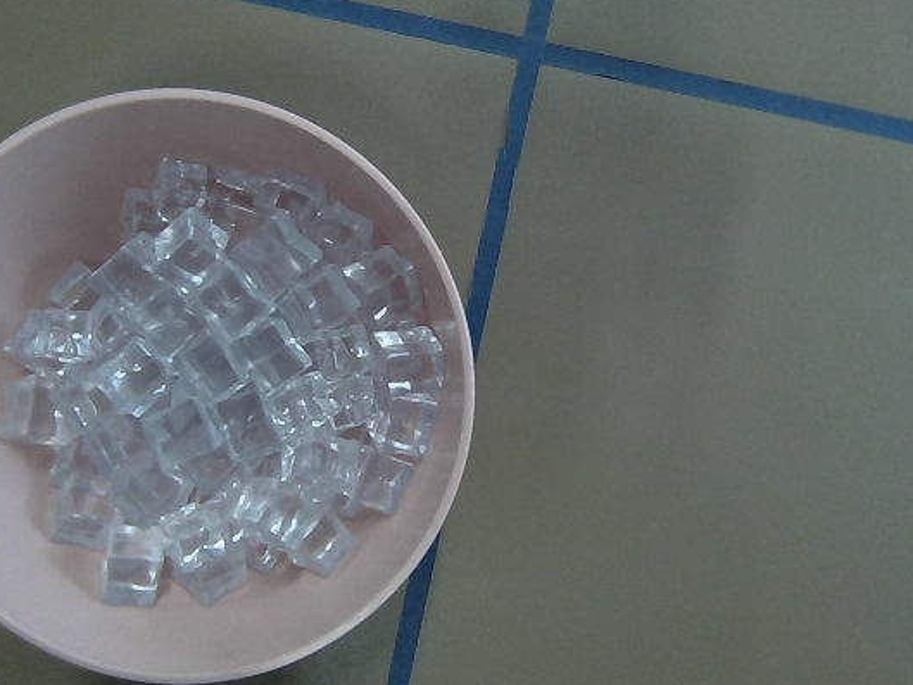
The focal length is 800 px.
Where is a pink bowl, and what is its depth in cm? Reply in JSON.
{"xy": [31, 209], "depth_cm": 29.6}
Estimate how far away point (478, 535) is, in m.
0.37
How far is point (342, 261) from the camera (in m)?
0.31
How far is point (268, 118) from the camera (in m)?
0.27
